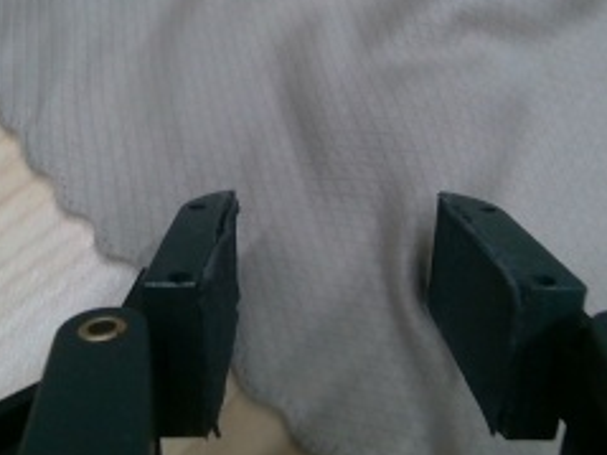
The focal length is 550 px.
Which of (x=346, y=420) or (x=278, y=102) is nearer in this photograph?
(x=346, y=420)

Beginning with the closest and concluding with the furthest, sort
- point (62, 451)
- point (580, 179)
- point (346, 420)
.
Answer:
point (62, 451) → point (346, 420) → point (580, 179)

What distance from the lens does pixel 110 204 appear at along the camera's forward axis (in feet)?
0.380

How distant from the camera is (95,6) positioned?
135 mm

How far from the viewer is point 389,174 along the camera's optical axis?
0.398 feet

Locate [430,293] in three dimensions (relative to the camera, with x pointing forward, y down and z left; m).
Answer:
(0.112, 0.013, -0.025)

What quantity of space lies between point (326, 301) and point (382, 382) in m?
0.019

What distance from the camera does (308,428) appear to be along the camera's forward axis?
0.335ft

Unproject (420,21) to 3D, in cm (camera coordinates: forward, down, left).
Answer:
(13.3, -5.0, -2.8)

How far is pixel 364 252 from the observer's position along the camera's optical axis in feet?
0.376

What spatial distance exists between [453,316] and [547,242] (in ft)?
0.134

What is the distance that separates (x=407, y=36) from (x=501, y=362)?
0.084 metres

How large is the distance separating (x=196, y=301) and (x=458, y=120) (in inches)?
3.22

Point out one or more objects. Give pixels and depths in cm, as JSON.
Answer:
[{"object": "cloth", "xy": [405, 54], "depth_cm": 12.9}]

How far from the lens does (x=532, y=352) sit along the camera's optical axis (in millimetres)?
73

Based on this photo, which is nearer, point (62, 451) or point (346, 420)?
point (62, 451)

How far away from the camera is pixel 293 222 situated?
0.116 m

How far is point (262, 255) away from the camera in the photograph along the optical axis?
113 mm
